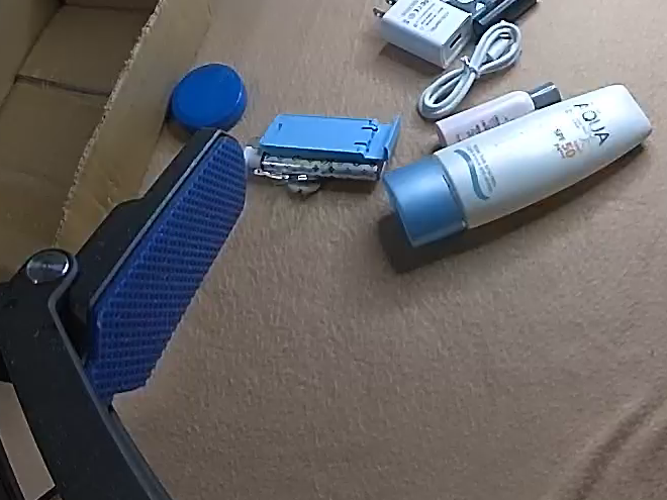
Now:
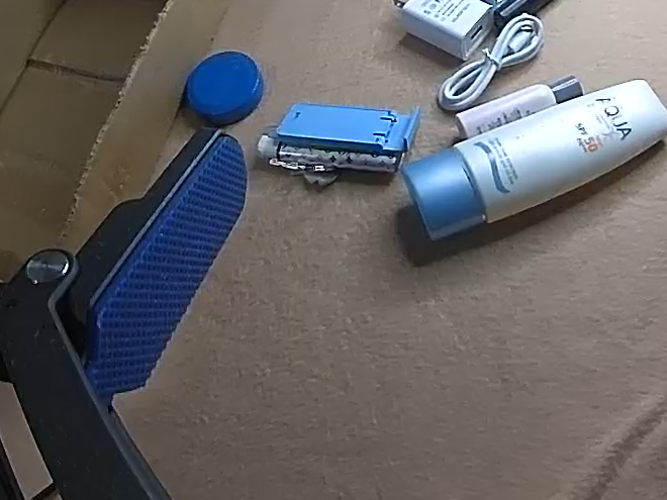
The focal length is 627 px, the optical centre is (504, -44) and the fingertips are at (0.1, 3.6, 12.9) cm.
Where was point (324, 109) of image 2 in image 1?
[307, 120]
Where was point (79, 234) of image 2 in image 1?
[76, 238]
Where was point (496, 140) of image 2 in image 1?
[475, 148]
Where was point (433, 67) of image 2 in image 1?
[413, 75]
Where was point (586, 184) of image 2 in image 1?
[565, 189]
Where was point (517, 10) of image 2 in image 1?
[496, 18]
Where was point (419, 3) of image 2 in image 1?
[399, 13]
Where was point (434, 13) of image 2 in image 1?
[413, 22]
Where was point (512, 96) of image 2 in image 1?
[491, 103]
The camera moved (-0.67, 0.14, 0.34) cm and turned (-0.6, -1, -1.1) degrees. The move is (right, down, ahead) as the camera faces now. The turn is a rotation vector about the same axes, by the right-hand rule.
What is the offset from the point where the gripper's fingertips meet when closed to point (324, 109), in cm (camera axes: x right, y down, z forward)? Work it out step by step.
Match in image 1: (307, 120)
Lens distortion: too large to triangulate
Depth ≈ 34.5 cm
Right of the camera ≈ -10.4 cm
Down from the camera ≈ 8.9 cm
From the fingertips = (right, down, depth) - fingertips = (-10.4, 8.9, 34.5) - (0.1, 3.6, 12.9) = (-10.5, 5.3, 21.6) cm
Would the fingertips close on that exact spot? no
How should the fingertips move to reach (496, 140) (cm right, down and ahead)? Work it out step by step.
Match in image 1: (475, 148)
Lens distortion: small
Without the rotation = (475, 148) rotated by (0.6, 1, 1.1) degrees = (482, 140)
Disparity in x = 482 - 496 = -14 px
Pixels from centre = 482 - 504 = -22 px
Depth = (focal length * move right - pixels from centre * move ahead) / disparity = (627 * (-0.67) - (-22) * 0.34) / (-14) = (-420.09 - (-7.48)) / (-14) = -412.61 / (-14) = 29.5 cm
Right of the camera ≈ -0.4 cm
Down from the camera ≈ 9.0 cm
From the fingertips = (right, down, depth) - fingertips = (-0.4, 9.0, 29.5) - (0.1, 3.6, 12.9) = (-0.5, 5.4, 16.6) cm
Would the fingertips close on that exact spot? no
